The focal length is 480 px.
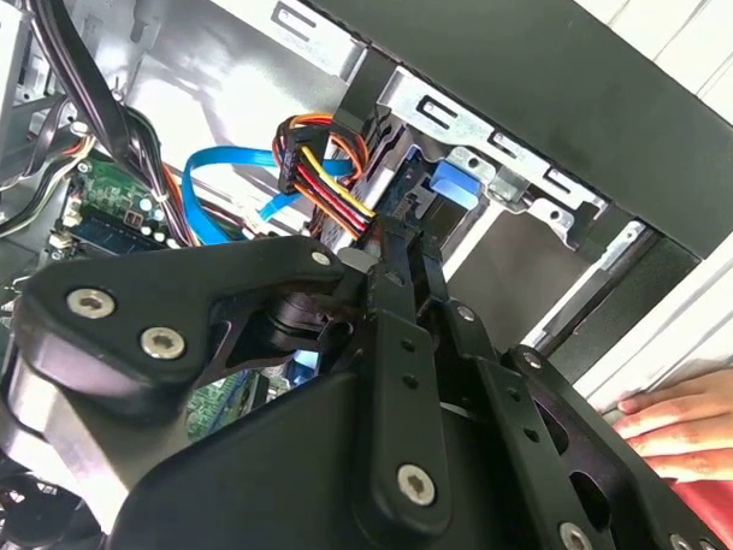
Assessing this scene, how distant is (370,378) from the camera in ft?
0.278

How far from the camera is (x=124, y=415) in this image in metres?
0.070

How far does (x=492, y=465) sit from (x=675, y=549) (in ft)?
0.106

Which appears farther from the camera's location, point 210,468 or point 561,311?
point 561,311

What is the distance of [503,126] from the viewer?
0.139 m

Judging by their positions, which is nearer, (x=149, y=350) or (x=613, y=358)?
(x=149, y=350)

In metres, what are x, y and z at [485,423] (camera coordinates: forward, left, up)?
(0.092, -0.023, -0.029)

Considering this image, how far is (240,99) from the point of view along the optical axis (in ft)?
0.989

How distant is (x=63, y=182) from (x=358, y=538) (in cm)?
33.5

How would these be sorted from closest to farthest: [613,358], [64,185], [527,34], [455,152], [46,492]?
[527,34] < [455,152] < [64,185] < [46,492] < [613,358]

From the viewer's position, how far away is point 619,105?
0.135 metres

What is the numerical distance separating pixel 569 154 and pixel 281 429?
0.388 feet

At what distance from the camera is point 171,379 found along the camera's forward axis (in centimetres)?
6.8

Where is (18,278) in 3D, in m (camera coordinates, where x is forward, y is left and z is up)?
(0.319, 0.234, -0.002)

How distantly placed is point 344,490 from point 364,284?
0.204 feet

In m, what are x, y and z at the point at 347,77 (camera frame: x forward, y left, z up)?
(0.137, 0.006, 0.057)

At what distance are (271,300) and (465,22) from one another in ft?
0.290

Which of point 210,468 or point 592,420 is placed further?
point 592,420

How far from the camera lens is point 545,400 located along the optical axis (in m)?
0.112

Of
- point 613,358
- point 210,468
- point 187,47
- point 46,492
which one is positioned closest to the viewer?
point 210,468

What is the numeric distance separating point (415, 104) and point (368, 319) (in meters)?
0.071

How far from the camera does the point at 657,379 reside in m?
0.419

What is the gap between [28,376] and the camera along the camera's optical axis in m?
0.070
